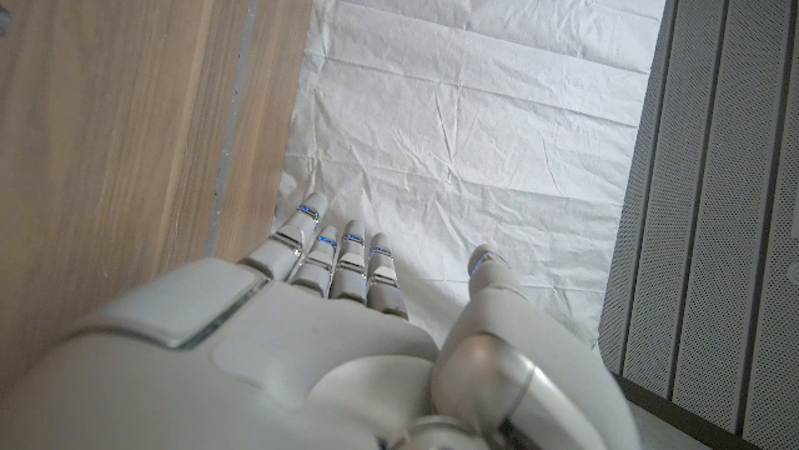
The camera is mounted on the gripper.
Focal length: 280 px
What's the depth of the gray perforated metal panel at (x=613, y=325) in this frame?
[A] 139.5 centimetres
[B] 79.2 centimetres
[A] 139.5 centimetres
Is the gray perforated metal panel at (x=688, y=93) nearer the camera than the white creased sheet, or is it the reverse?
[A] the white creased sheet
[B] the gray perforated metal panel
[A] the white creased sheet
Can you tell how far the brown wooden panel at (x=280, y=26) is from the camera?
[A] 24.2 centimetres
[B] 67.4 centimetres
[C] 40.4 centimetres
[C] 40.4 centimetres
